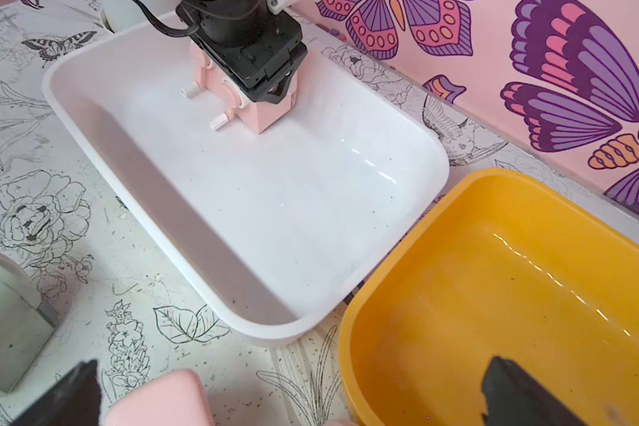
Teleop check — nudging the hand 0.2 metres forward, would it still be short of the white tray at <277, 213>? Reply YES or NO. YES
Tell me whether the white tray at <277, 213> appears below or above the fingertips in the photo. The white tray at <277, 213> appears above the fingertips in the photo.
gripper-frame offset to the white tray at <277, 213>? Shift 19 millimetres to the left, 133 millimetres down and 268 millimetres forward.
